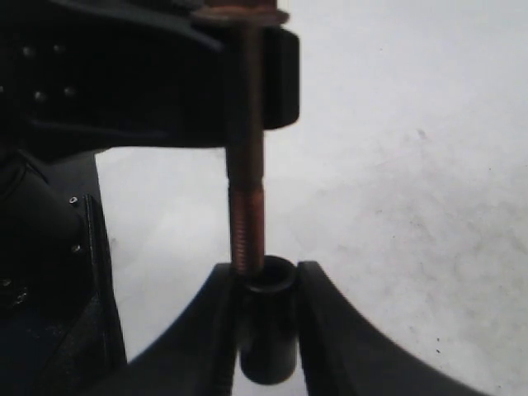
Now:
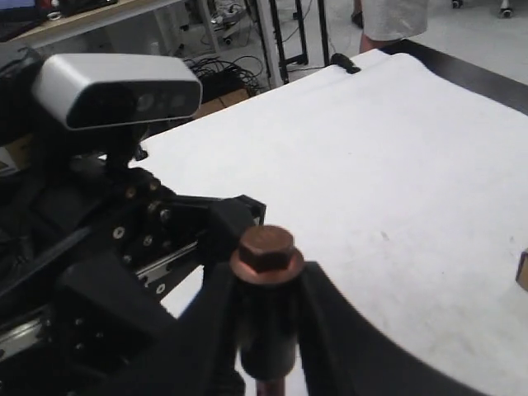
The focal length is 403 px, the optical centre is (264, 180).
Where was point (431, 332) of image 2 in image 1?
[474, 231]
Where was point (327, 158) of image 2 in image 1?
[355, 57]
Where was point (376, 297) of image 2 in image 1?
[411, 198]
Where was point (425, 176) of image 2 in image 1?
[471, 68]
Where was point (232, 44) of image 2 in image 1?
out of view
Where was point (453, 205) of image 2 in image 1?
[504, 96]
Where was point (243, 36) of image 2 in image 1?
out of view
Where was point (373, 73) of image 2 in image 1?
out of view
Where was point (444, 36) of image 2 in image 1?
out of view
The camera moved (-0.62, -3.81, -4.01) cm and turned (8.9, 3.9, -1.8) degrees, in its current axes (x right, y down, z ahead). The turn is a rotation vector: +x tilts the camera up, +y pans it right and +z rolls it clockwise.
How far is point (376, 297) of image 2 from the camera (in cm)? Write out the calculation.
In image 1: (411, 198)
Lens distortion: small
With the camera's turn undone = (411, 198) rotated by (-8.9, -3.9, 1.8) degrees = (382, 265)
Disparity in y = 265 − 297 = -32 px
Pixels from centre = 265 − 180 = 85 px
Depth = (focal length × move down − pixels from centre × move ahead) / disparity = (403 × (-3.81) − 85 × (-4.01)) / (-32) = (-1535.43 − (-340.85)) / (-32) = -1194.58 / (-32) = 37.3 cm
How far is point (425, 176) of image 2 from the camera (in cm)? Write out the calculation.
In image 1: (471, 68)
Lens distortion: small
With the camera's turn undone = (471, 68) rotated by (-8.9, -3.9, 1.8) degrees = (434, 141)
Disparity in y = 141 − 176 = -35 px
Pixels from centre = 141 − 180 = -39 px
Depth = (focal length × move down − pixels from centre × move ahead) / disparity = (403 × (-3.81) − (-39) × (-4.01)) / (-35) = (-1535.43 − 156.39) / (-35) = -1691.82 / (-35) = 48.3 cm
